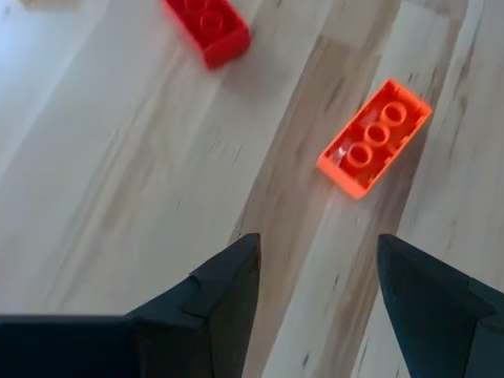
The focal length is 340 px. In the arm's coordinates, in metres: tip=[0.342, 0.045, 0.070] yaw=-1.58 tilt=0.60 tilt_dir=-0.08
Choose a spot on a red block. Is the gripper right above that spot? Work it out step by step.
Red block: pixel (210, 20)
Going straight down, the gripper lands at: (304, 263)
Gap right in the image ≈ -0.056 m
Gap up in the image ≈ 0.138 m
Image right, in the arm's axes = (cos(yaw), sin(yaw)) = (cos(-1.58), sin(-1.58)) = (-0.009, -1.000)
Image up, in the arm's axes = (-sin(yaw), cos(yaw)) = (1.000, -0.009)
Move = gap right * image right + gap up * image up = -0.056 * (-0.009, -1.000) + 0.138 * (1.000, -0.009) = (0.139, 0.055) m
New position = tip + move = (0.342, 0.045) + (0.139, 0.055) = (0.481, 0.100) m
Length of the move = sqrt(0.139^2 + 0.055^2) = 0.149 m
Lined up (within 0.02 m)? 0.149 >= 0.02, so no
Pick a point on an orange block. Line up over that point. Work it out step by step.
Orange block: pixel (357, 158)
Going straight down, the gripper lands at: (304, 263)
Gap right in the image ≈ 0.027 m
Gap up in the image ≈ 0.055 m
Image right, in the arm's axes = (cos(yaw), sin(yaw)) = (cos(-1.58), sin(-1.58)) = (-0.009, -1.000)
Image up, in the arm's axes = (-sin(yaw), cos(yaw)) = (1.000, -0.009)
Move = gap right * image right + gap up * image up = 0.027 * (-0.009, -1.000) + 0.055 * (1.000, -0.009) = (0.055, -0.027) m
New position = tip + move = (0.342, 0.045) + (0.055, -0.027) = (0.397, 0.018) m
Length of the move = sqrt(0.055^2 + (-0.027)^2) = 0.061 m
Lined up before moving (within 0.02 m)? 0.061 >= 0.02, so no
